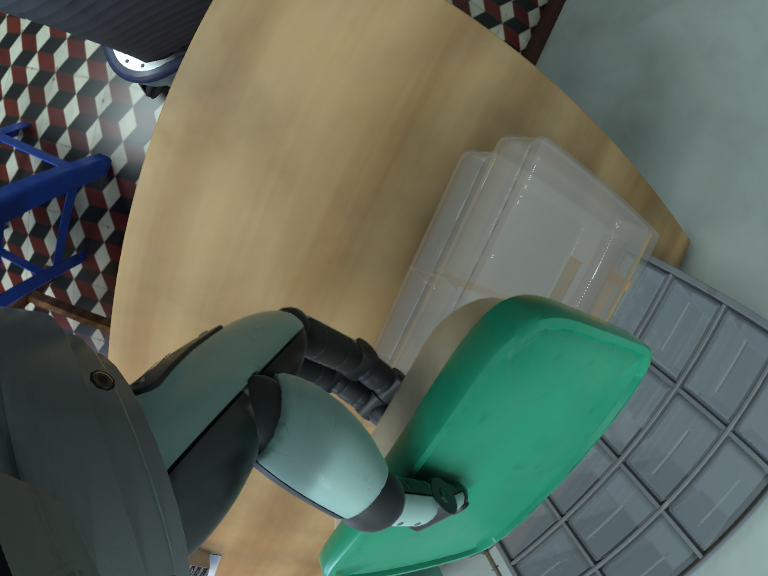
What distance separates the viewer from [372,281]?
298 mm

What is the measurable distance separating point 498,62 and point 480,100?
38 millimetres

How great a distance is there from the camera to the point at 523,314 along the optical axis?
9.1 centimetres

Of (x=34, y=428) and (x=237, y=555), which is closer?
(x=34, y=428)

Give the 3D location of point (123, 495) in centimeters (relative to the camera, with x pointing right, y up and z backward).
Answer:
(-3.1, -2.5, -3.1)

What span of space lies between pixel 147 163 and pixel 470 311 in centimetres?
23.3

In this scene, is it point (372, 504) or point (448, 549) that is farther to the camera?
point (448, 549)

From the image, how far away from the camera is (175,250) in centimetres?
24.1

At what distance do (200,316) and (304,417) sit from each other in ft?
0.769

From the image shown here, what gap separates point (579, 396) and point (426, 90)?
0.744 feet

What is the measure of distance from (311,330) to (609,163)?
35.4cm

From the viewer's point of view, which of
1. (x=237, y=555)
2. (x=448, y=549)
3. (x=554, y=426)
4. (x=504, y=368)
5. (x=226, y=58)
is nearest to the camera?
(x=504, y=368)

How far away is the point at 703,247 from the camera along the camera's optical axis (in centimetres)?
40.3

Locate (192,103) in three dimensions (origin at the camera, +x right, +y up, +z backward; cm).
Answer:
(-12.9, 12.4, -20.3)

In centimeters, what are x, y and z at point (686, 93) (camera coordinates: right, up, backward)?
(56.4, 36.2, -44.9)

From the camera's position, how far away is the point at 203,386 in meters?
0.062

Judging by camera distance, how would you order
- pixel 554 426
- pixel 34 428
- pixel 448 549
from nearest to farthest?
pixel 34 428 < pixel 554 426 < pixel 448 549

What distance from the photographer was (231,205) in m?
0.241

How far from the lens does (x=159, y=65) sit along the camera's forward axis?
54.2cm

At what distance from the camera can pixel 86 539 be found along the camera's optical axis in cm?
2.2

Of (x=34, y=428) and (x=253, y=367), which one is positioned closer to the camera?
(x=34, y=428)

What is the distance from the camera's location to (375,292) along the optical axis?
0.303m

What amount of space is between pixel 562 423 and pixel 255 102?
0.257m
